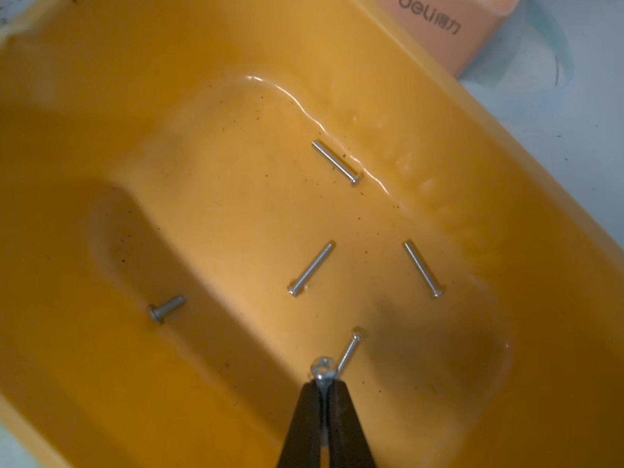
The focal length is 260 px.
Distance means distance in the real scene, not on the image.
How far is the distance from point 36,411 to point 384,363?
144mm

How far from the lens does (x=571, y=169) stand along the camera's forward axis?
16.6 centimetres

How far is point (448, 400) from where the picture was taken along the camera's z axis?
0.474 feet

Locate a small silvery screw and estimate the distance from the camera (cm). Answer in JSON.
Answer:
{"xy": [322, 367], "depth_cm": 9.3}

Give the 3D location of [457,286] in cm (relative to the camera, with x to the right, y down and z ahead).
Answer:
(8.5, 2.9, 15.0)

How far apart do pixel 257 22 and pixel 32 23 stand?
7.9 centimetres

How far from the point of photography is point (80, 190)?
0.132m

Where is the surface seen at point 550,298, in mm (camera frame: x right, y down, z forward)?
(110, 28, 118)

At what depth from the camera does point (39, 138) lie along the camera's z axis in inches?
4.16

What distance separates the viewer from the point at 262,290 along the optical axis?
14.8 cm

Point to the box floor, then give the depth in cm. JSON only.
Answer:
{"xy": [224, 162], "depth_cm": 15.4}

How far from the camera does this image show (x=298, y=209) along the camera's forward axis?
0.504ft

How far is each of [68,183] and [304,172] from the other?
0.113 meters

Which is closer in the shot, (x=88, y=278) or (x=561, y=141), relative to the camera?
(x=88, y=278)

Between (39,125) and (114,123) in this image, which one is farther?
(114,123)

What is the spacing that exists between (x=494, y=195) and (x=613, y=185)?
0.418ft

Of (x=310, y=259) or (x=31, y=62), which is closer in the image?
(x=31, y=62)

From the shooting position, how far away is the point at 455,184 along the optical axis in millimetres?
126

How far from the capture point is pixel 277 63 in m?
0.144
